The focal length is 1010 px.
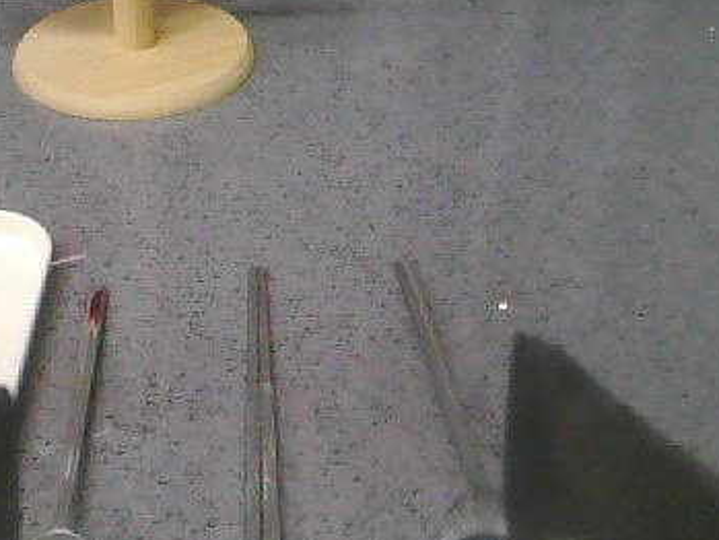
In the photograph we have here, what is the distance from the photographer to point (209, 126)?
0.559 meters

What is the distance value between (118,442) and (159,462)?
0.062 feet

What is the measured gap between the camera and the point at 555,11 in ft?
2.268

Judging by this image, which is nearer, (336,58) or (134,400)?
(134,400)

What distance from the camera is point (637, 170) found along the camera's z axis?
544mm

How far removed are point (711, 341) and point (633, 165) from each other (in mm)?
129

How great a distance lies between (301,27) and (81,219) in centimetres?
24.0

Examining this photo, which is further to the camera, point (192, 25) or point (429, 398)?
point (192, 25)

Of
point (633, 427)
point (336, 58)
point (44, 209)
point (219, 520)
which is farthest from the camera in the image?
point (336, 58)

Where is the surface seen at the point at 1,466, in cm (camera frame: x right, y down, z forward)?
(-3.8, 2.1, 10.7)

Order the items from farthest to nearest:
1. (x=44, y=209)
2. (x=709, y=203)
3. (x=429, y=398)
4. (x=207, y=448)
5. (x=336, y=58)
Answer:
(x=336, y=58)
(x=709, y=203)
(x=44, y=209)
(x=429, y=398)
(x=207, y=448)

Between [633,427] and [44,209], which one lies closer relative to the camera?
[633,427]

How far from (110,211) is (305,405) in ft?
0.517

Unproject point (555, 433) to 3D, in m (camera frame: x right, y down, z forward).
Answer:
(0.019, 0.016, 0.105)

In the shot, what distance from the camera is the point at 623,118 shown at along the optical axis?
0.583 m

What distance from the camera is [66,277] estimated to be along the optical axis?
17.85 inches

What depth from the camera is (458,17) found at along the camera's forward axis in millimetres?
678

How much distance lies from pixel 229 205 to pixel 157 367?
11.6cm

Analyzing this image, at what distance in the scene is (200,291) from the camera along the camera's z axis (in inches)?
17.78

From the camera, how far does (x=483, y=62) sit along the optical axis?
2.065 ft

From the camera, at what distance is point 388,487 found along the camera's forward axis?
37.6 cm

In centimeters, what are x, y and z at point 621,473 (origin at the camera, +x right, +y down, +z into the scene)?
(2.2, 1.7, 9.3)

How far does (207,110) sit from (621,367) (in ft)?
0.889
